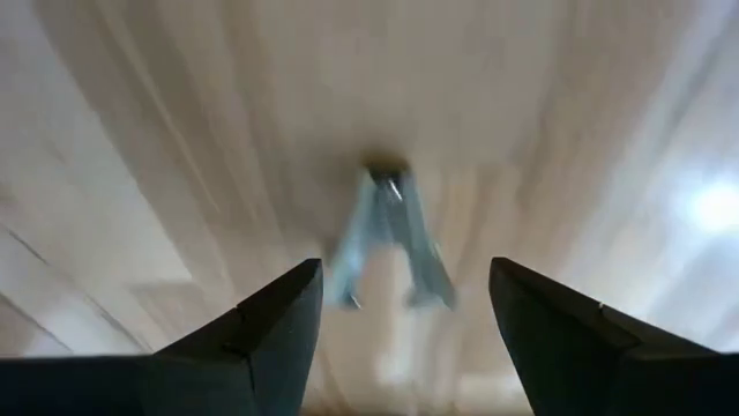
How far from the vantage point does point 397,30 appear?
0.096 m

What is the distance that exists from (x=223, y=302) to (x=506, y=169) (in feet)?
0.455

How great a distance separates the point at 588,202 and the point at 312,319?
11.1 centimetres

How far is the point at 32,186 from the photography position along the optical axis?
4.93 inches

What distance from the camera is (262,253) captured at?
0.504 ft

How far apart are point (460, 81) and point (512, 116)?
0.021 metres

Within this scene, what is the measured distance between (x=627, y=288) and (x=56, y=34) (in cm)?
23.4

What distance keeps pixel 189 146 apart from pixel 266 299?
0.216 feet

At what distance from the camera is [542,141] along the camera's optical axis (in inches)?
4.73

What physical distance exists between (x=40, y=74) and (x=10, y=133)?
0.087 feet

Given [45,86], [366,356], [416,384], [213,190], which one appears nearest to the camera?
[45,86]

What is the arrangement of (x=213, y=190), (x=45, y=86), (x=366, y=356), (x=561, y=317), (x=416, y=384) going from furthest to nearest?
(x=416, y=384) > (x=366, y=356) > (x=213, y=190) > (x=45, y=86) > (x=561, y=317)

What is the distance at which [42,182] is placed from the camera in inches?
4.90

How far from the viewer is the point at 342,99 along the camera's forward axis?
0.108m

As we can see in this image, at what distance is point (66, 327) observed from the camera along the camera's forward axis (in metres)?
0.187

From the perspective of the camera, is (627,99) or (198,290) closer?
(627,99)

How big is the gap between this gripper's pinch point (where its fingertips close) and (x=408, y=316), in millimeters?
89

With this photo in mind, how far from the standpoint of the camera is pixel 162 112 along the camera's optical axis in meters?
0.109

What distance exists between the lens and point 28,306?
173 millimetres

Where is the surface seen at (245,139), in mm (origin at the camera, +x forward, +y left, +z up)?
(116, 41, 22)

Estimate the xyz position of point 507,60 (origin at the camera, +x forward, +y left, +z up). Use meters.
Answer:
(0.102, -0.036, 0.041)

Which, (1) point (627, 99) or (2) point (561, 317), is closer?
(2) point (561, 317)

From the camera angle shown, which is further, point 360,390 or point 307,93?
point 360,390

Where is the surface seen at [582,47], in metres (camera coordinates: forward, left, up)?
(0.100, -0.056, 0.044)

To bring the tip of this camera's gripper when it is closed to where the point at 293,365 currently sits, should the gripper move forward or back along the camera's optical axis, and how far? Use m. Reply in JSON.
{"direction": "back", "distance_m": 0.029}

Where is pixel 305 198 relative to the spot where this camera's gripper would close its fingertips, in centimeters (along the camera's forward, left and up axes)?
(2.4, 3.6, 2.2)

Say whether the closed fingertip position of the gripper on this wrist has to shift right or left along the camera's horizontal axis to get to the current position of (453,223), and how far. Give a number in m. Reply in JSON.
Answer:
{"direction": "right", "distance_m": 0.019}
